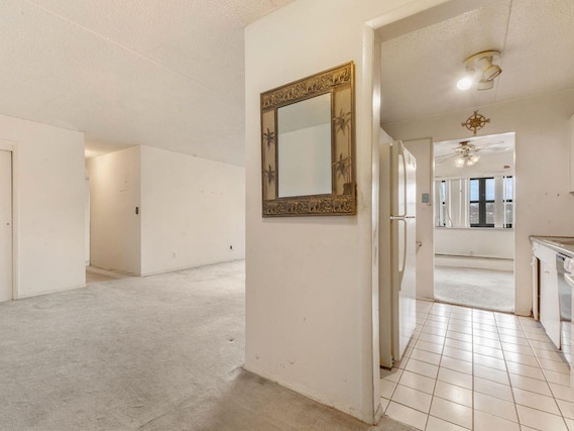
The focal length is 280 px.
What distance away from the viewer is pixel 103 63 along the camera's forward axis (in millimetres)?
2442

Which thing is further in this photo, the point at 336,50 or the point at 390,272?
the point at 390,272

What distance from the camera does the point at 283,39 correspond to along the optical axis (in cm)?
185

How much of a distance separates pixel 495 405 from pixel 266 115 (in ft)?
7.67

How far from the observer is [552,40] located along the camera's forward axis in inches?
87.5

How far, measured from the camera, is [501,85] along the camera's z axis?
3.00m

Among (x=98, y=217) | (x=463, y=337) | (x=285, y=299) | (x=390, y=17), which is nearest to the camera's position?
(x=390, y=17)

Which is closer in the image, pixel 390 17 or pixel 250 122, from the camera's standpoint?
pixel 390 17

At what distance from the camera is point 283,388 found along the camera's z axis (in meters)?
1.83

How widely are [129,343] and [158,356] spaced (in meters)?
0.43

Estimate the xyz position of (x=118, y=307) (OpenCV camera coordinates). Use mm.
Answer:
(-2122, 1154, 3436)

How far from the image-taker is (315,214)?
172 cm

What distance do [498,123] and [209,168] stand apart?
541cm

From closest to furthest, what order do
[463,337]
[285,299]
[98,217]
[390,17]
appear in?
[390,17] → [285,299] → [463,337] → [98,217]

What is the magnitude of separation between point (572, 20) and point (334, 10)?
5.69 ft

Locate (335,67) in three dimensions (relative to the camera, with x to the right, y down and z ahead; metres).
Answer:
(0.28, -0.86, 1.63)

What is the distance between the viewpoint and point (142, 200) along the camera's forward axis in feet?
17.0

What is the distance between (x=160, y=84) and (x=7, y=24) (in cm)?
117

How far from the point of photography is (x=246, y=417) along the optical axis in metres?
1.56

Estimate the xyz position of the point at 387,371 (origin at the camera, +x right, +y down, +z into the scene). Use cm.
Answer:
(75, 116, 210)

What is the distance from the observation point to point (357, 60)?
5.13 feet

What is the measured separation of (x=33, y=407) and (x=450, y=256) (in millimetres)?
7302

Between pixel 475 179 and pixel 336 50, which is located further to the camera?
pixel 475 179
